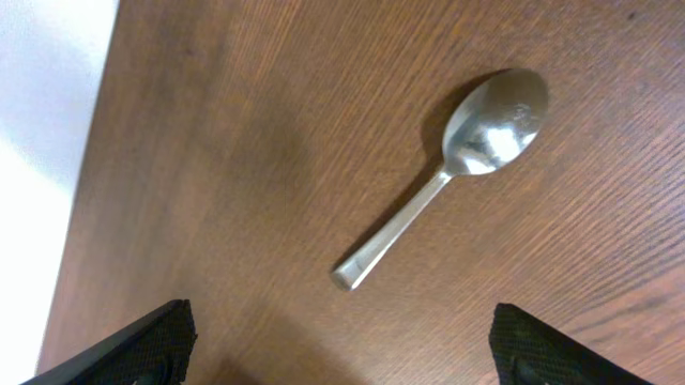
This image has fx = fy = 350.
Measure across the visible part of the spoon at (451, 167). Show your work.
True span: about 18.8 cm
Edges: (336, 283), (541, 78)
Span in the image = sqrt((541 - 336)^2 + (283 - 78)^2) = 290 px
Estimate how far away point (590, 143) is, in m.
0.183
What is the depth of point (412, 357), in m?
0.259
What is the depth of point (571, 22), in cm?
17.3
